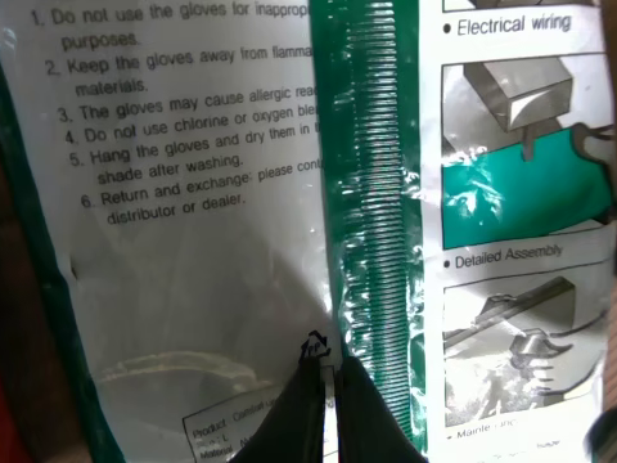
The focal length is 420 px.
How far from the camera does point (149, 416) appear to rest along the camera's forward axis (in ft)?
0.27

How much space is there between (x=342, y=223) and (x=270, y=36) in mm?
37

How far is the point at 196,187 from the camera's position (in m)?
0.07

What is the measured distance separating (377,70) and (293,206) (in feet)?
0.10

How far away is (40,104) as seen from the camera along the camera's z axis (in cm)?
6.7

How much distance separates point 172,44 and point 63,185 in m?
0.03

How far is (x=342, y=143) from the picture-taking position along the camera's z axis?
0.268 ft

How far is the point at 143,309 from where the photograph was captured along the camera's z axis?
7.7 cm

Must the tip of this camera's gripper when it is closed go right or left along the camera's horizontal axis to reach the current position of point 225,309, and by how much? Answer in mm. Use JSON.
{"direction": "left", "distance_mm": 19}

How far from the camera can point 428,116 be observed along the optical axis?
8.2 cm

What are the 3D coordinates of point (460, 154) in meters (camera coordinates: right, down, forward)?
(0.032, -0.016, 0.085)

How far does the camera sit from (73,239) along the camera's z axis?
0.237 ft

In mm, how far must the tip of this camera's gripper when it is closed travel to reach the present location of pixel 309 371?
12

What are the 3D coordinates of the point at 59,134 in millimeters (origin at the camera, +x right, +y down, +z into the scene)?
(-40, -16, 68)

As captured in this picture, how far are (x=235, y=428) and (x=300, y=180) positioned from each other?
0.05 meters

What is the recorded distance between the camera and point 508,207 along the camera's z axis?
90mm

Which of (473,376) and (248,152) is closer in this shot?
(248,152)

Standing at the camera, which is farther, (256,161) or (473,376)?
(473,376)

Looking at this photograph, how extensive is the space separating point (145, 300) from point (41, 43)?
4.4cm

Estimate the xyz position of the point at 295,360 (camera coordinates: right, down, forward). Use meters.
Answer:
(-0.003, 0.028, 0.090)

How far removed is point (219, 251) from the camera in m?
0.08

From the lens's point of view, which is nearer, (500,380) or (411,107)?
(411,107)

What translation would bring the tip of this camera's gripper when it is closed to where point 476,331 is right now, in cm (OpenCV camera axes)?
(3.7, -1.0, 0.2)
